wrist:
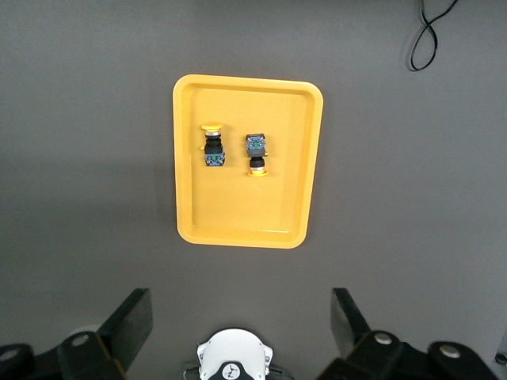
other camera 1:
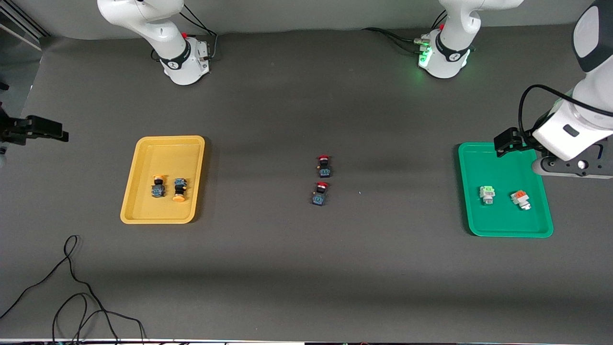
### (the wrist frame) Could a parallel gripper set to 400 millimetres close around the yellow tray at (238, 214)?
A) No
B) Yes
B) Yes

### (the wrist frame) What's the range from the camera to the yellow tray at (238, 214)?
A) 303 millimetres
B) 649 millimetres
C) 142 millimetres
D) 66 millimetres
B) 649 millimetres

